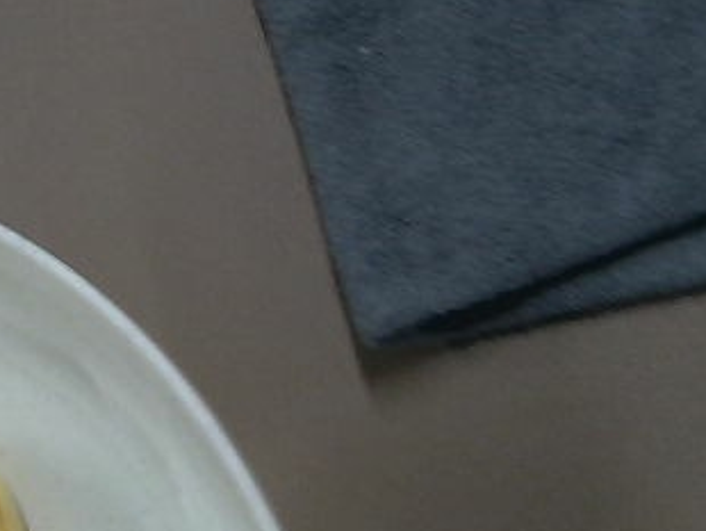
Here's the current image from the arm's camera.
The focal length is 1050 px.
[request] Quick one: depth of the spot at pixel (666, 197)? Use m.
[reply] 0.260 m
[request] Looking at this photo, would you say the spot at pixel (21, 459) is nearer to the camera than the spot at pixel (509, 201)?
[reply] Yes
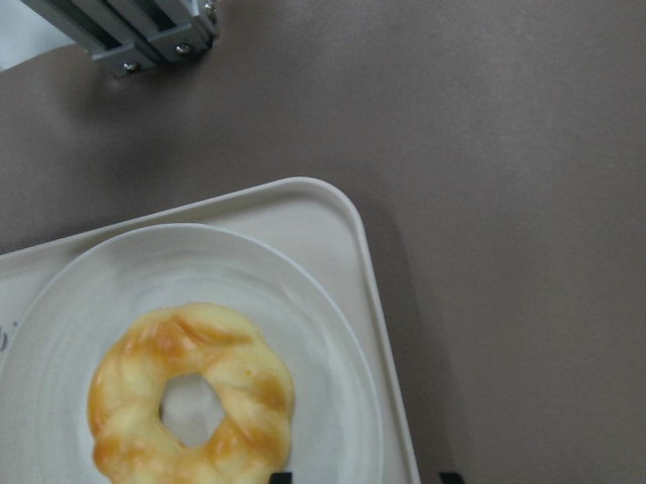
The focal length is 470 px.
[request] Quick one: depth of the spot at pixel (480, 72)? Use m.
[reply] 0.234 m
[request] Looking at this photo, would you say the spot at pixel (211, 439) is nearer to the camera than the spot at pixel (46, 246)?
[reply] Yes
